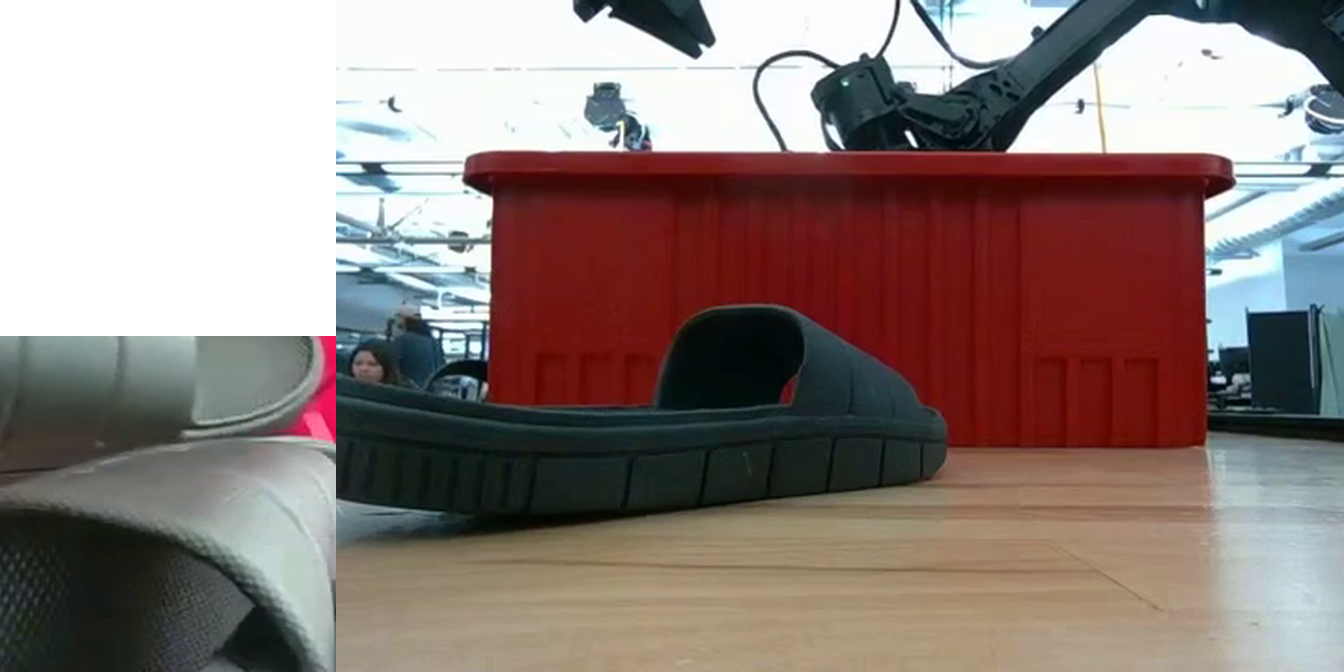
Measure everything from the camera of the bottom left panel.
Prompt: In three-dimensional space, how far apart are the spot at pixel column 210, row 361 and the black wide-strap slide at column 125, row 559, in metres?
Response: 0.085 metres

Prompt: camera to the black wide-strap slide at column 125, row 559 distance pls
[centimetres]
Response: 12.2 centimetres

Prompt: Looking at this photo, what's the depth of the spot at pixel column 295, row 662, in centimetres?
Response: 7.1 centimetres

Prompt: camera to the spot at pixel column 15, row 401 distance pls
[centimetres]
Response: 14.0 centimetres

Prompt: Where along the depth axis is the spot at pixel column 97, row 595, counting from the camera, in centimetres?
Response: 12.0 centimetres

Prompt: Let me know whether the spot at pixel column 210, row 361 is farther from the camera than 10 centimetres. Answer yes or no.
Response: yes

